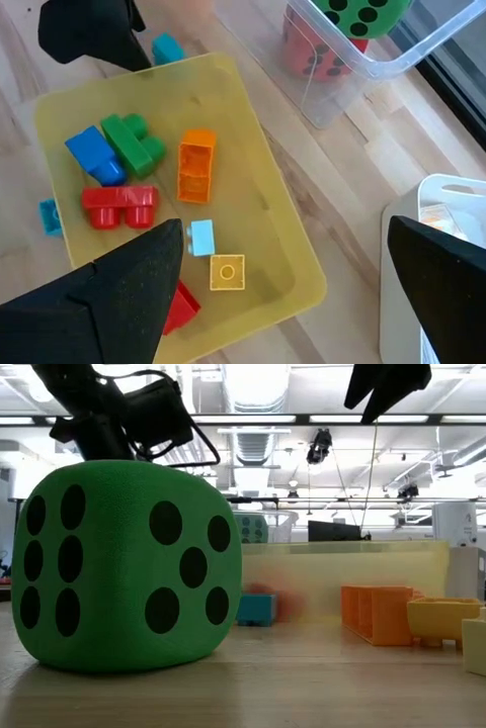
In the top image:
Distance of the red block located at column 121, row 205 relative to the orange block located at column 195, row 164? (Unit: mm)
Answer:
Close to 79 mm.
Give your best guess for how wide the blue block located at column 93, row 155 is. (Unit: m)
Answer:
0.032 m wide.
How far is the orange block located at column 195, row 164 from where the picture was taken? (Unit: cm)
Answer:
32.5 cm or so.
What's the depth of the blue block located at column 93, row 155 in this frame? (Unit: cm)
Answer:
About 31.0 cm from the camera.
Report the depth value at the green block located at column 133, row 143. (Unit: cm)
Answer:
32.2 cm or so.
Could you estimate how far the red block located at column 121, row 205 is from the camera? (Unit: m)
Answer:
Maybe 0.304 m.
